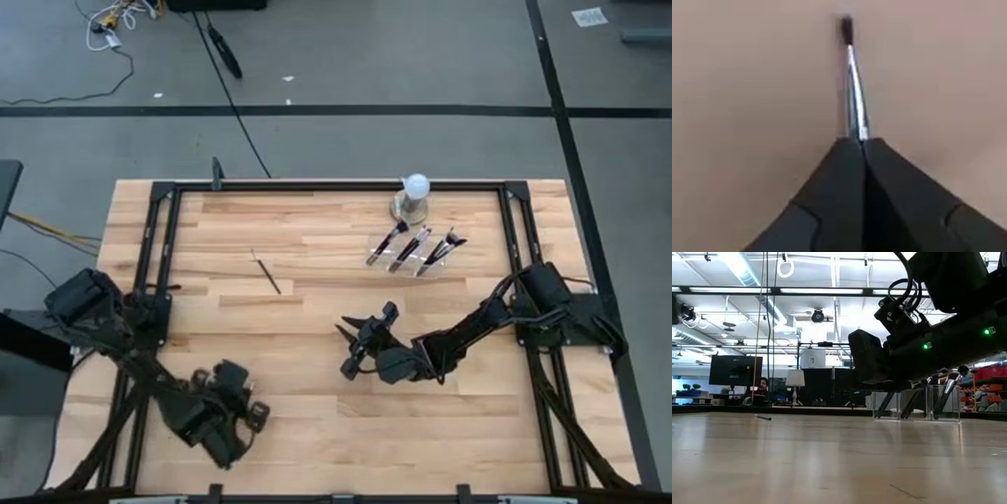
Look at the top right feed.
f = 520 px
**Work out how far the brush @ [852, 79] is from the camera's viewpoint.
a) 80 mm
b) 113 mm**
b)

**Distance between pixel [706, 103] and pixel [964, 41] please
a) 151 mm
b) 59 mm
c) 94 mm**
b)

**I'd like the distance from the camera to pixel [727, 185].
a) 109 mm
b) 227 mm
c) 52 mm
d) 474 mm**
a)

